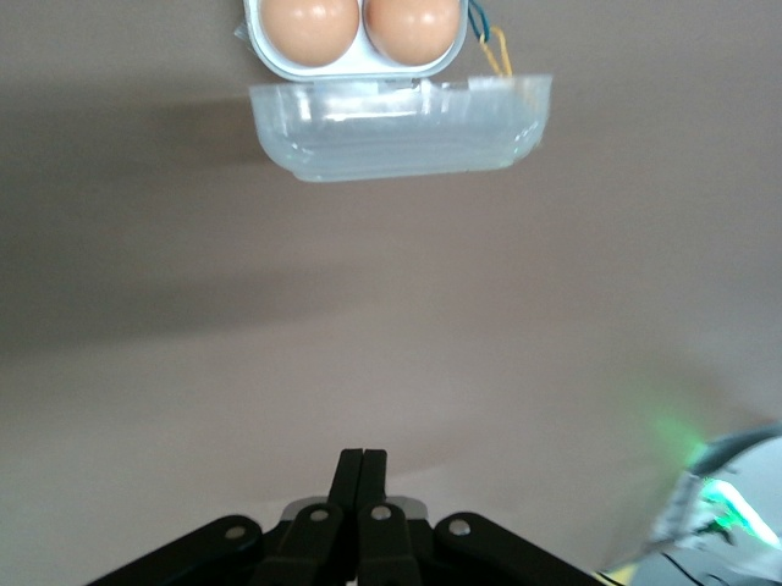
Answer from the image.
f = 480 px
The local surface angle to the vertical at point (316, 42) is 73 deg.
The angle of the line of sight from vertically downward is 35 deg.
